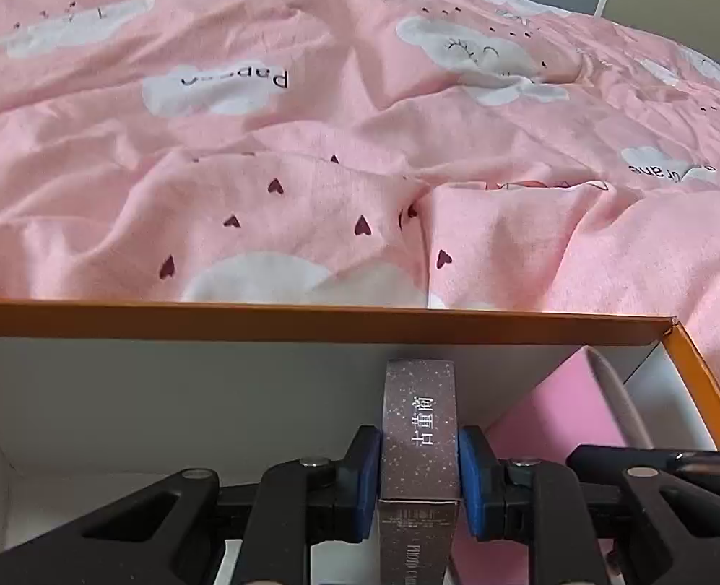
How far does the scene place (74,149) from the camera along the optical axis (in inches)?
14.45

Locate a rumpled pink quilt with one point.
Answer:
[349,118]

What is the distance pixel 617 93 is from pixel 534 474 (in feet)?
2.62

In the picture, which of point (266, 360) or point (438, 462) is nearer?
point (438, 462)

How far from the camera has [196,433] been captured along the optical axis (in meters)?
0.21

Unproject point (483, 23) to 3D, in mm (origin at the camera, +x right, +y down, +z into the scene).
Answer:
(169, -392, 697)

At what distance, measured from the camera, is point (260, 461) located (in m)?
0.23

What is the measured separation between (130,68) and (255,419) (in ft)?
1.47

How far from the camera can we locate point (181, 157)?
35.6cm

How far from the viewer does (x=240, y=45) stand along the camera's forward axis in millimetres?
531

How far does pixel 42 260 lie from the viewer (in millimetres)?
255

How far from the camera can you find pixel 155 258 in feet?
0.93

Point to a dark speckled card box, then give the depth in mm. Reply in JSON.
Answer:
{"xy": [421, 435], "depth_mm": 145}

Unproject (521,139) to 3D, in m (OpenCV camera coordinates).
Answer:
(0.161, -0.157, 0.515)

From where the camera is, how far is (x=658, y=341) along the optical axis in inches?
8.57

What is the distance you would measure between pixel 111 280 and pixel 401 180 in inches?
7.73

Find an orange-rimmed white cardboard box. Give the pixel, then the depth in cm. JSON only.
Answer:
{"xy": [276, 320], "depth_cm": 17.4}

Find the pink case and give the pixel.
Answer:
(558, 406)

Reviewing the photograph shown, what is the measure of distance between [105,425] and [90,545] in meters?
0.15

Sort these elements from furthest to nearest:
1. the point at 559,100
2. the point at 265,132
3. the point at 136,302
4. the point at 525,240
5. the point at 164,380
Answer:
the point at 559,100 > the point at 265,132 > the point at 525,240 > the point at 164,380 > the point at 136,302

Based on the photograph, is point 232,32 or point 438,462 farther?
point 232,32
